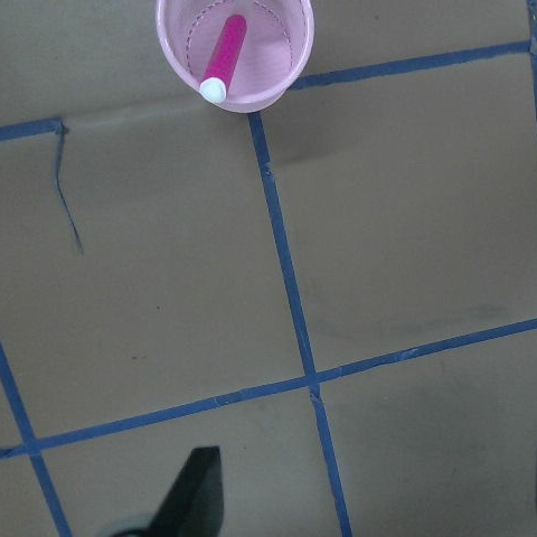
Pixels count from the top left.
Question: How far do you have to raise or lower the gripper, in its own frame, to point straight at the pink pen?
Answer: Up: 0.150 m.

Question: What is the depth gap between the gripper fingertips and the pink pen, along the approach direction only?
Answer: About 0.151 m.

